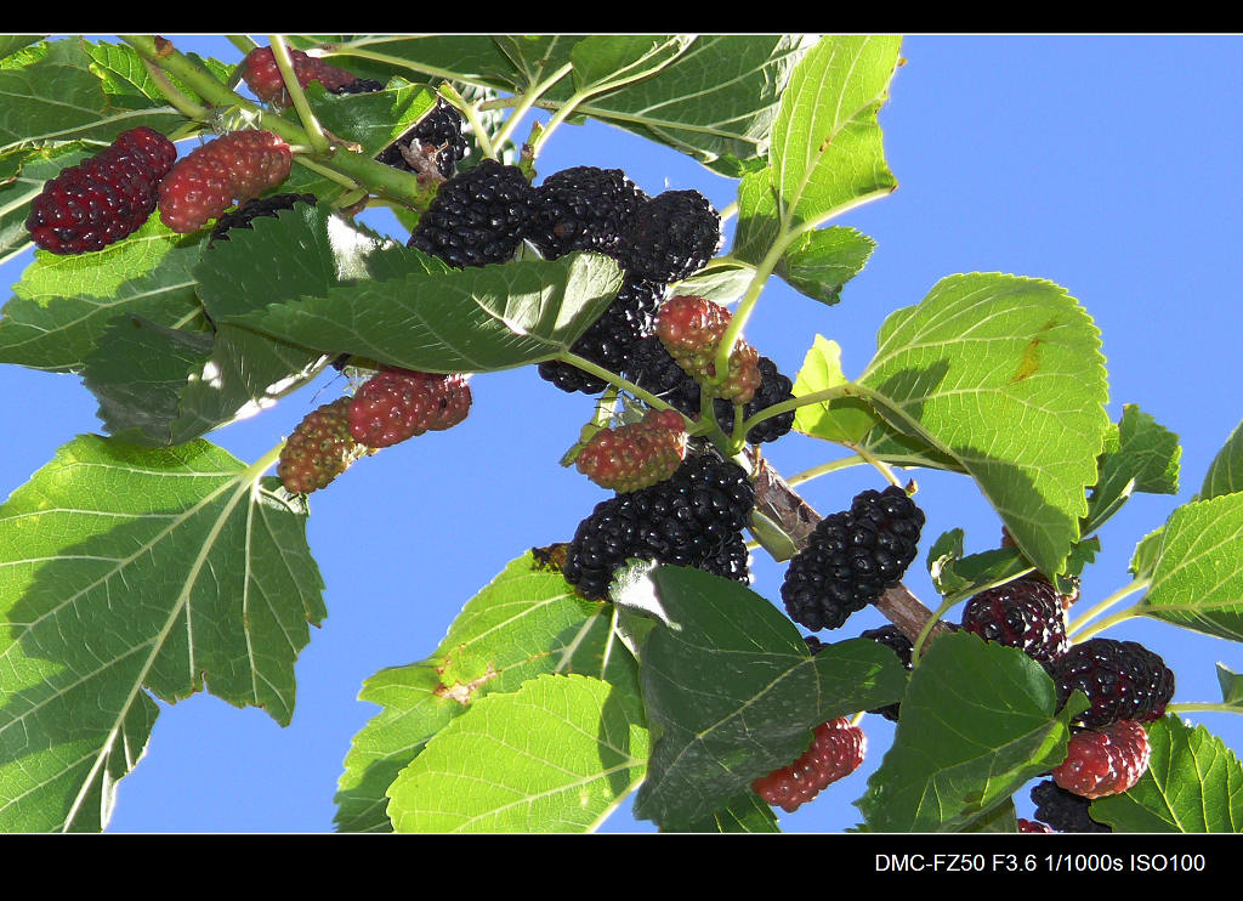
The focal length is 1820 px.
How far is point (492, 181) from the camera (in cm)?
25.8
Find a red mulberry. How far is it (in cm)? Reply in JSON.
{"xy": [102, 196], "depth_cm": 25.8}
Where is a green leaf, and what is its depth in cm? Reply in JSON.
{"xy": [452, 315], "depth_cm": 22.9}
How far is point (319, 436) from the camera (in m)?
0.268
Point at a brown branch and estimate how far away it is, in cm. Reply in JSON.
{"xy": [806, 523], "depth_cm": 27.1}
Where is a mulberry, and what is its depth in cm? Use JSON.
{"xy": [664, 523], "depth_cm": 25.5}
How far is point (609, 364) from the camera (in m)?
0.271
